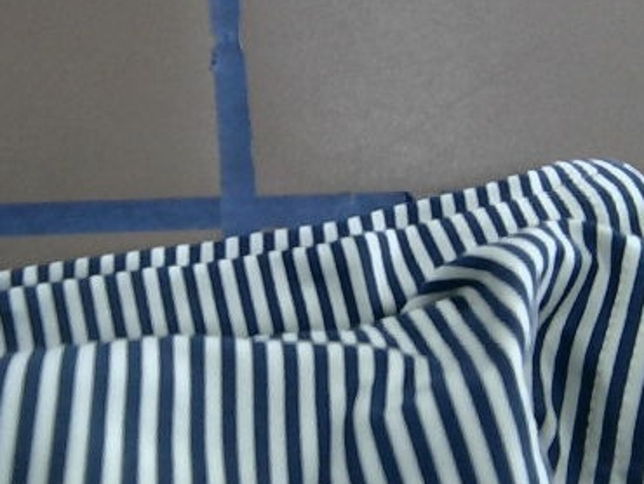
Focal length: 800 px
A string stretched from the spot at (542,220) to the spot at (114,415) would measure 12.1 cm.
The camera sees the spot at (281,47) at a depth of 24.7 cm.
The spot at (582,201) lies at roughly 22.1 cm from the camera.
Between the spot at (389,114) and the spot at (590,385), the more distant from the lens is the spot at (389,114).
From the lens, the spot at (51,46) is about 23.7 cm away.
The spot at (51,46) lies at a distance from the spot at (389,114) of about 10.4 cm.
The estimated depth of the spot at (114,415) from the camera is 15.5 cm.
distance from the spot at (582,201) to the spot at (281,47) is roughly 9.9 cm
